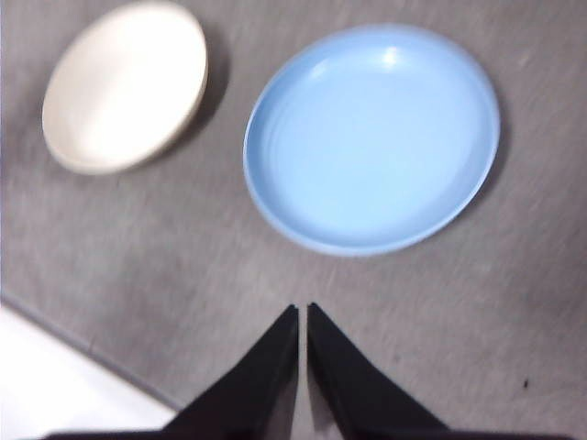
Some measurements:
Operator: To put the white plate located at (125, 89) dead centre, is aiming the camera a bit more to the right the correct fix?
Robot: no
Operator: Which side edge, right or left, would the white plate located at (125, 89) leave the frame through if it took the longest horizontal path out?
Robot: right
